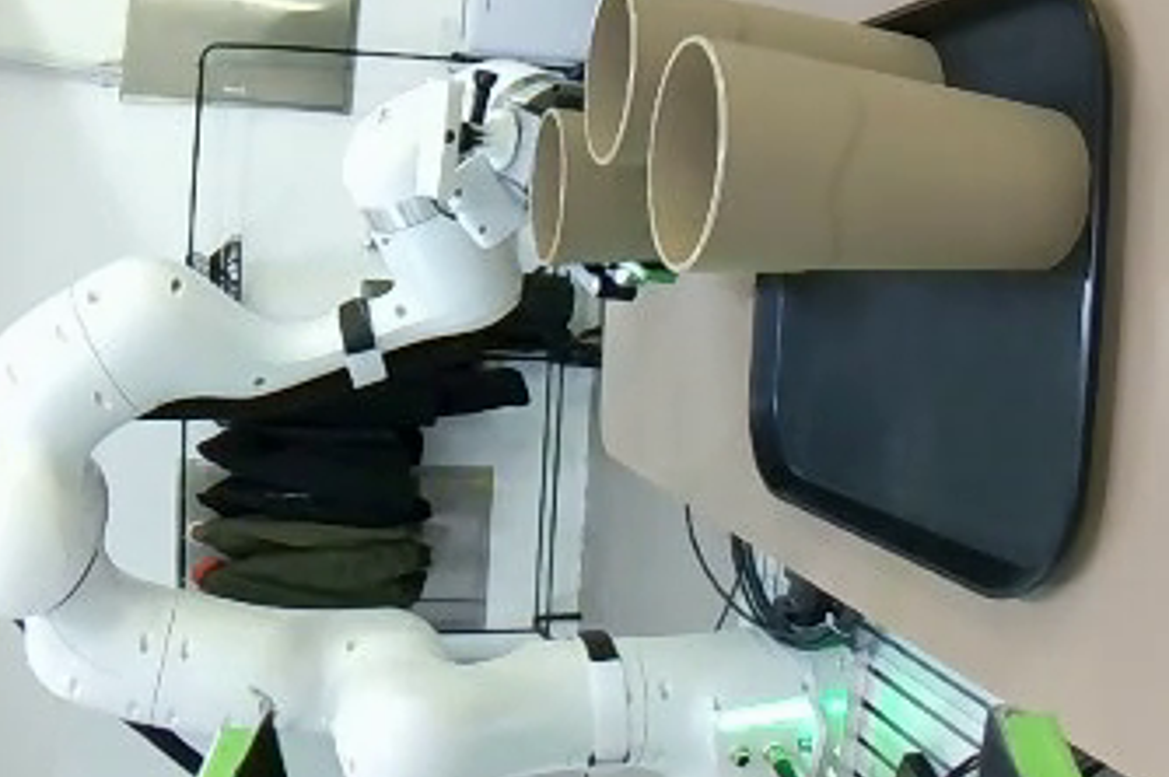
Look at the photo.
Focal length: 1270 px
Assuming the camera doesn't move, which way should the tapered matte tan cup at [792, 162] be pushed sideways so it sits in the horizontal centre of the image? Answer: left
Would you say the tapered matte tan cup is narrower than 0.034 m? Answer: no
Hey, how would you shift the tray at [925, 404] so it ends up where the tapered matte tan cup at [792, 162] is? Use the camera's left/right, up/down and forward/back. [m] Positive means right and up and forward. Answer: (-0.089, 0.082, -0.173)
